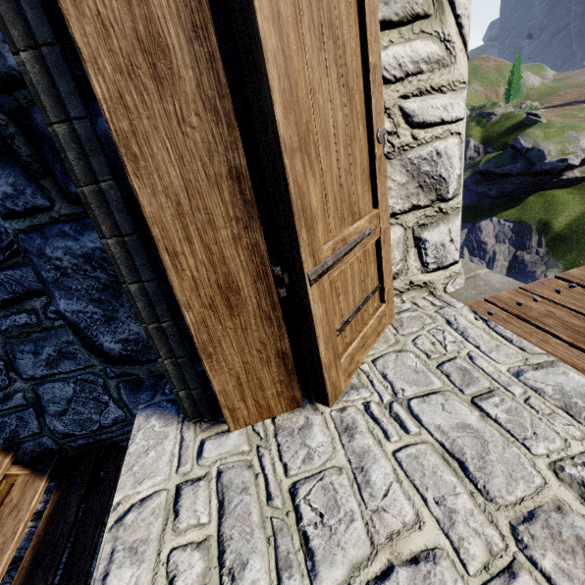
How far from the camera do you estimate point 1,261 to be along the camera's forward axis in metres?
2.85

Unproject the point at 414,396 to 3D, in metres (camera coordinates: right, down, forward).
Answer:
(0.55, 0.47, 1.41)

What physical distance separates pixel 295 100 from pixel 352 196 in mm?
543

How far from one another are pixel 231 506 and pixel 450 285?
1.84 metres

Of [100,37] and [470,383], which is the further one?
[470,383]

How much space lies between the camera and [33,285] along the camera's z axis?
2990 millimetres

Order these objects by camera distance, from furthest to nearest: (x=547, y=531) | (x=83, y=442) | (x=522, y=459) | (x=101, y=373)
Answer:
(x=83, y=442), (x=101, y=373), (x=522, y=459), (x=547, y=531)

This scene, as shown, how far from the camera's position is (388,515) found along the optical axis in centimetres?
101

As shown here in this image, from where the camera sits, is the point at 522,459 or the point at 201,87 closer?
the point at 201,87

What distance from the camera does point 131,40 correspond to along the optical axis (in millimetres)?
838

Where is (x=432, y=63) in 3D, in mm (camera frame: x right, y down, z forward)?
(697, -1138, 1540)

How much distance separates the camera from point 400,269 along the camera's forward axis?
77.6 inches

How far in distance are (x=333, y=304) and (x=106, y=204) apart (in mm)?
940

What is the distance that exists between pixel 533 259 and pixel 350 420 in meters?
45.5

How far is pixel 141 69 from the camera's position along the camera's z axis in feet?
2.84

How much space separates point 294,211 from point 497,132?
65.7m

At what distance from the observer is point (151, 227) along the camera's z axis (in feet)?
3.37

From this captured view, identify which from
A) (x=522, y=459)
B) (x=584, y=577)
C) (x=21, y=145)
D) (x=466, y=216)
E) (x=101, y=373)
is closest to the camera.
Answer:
(x=584, y=577)

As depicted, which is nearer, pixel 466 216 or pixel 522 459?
pixel 522 459

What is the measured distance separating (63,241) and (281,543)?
1520 millimetres

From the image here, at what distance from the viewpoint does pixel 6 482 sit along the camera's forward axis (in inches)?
136

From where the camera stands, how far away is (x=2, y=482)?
3.42m

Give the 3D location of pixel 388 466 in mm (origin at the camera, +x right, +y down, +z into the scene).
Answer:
(354, 642, 1150)
